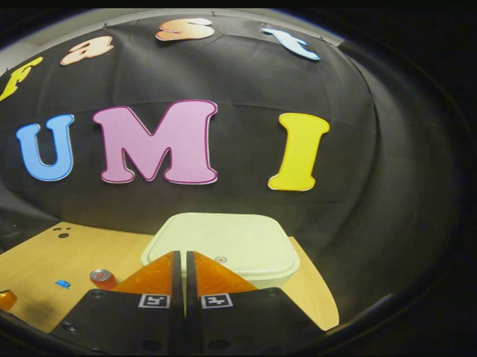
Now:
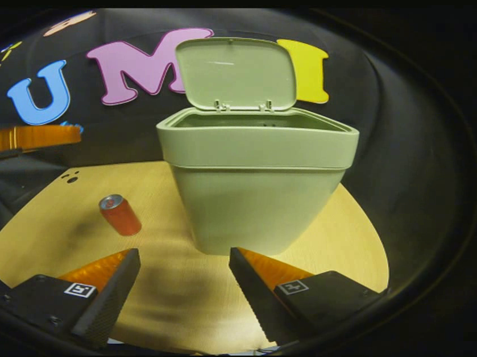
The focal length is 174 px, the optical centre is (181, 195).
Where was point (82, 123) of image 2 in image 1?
[80, 189]
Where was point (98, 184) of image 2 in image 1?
[87, 246]
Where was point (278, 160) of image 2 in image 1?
hidden
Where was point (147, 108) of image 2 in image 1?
[141, 191]
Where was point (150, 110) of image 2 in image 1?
[143, 193]
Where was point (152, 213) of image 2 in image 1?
hidden
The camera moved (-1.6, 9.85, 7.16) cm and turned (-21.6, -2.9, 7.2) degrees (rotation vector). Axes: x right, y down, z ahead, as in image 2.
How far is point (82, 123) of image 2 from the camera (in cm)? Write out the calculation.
Match in image 1: (80, 189)
Lens distortion: too large to triangulate
Depth ≈ 51.0 cm
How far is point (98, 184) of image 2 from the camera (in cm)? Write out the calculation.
Match in image 1: (87, 246)
Lens distortion: too large to triangulate
Depth ≈ 59.2 cm
